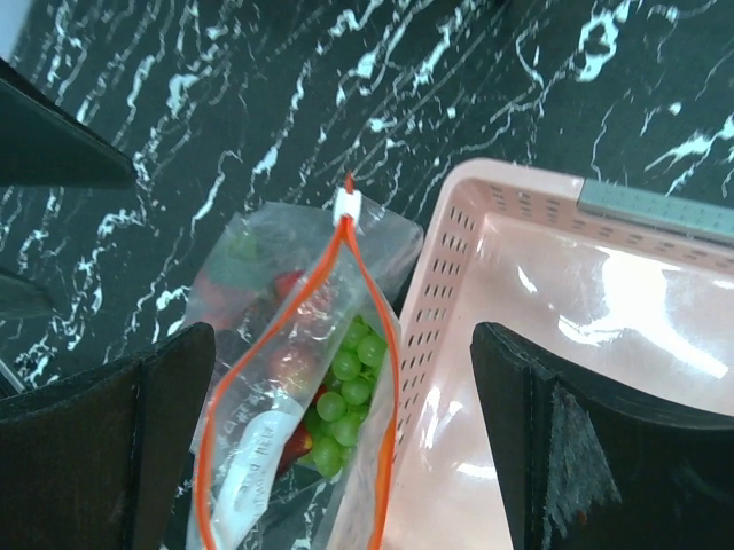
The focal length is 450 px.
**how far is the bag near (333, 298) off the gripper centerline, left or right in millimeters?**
Left: 9 millimetres.

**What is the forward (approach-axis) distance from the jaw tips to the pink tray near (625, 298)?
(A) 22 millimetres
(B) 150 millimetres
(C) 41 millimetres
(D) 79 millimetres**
D

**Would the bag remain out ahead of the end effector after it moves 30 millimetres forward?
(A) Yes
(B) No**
A

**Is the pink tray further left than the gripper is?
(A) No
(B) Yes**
A

